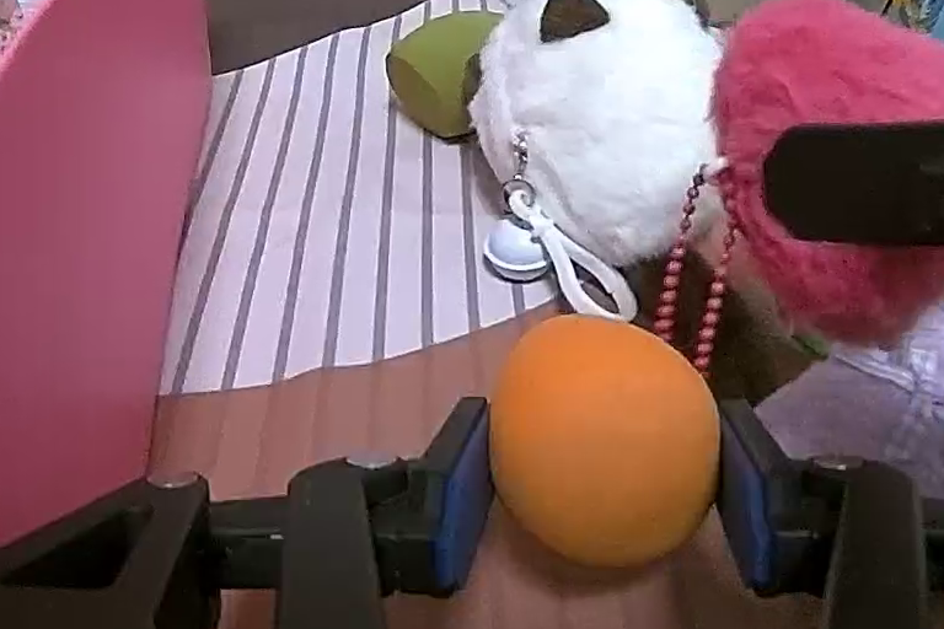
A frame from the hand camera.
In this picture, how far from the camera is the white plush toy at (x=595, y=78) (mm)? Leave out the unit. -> 240
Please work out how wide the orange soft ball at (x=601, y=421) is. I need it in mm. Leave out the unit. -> 35
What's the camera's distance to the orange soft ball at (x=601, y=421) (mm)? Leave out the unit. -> 131
